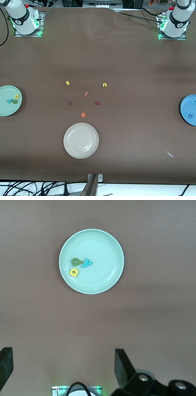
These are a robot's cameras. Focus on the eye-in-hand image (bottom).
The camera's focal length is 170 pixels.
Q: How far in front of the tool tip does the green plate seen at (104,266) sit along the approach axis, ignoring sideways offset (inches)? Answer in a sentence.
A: To be level with the green plate seen at (104,266), the gripper must still advance 15.8 inches.
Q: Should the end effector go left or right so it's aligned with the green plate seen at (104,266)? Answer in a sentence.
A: Relative to the end effector, the green plate seen at (104,266) falls on the right.
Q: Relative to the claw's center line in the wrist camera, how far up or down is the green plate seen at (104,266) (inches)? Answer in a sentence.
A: For the arm to point straight at the green plate seen at (104,266), its up/down shift in the gripper's own frame is 3.4 inches up.
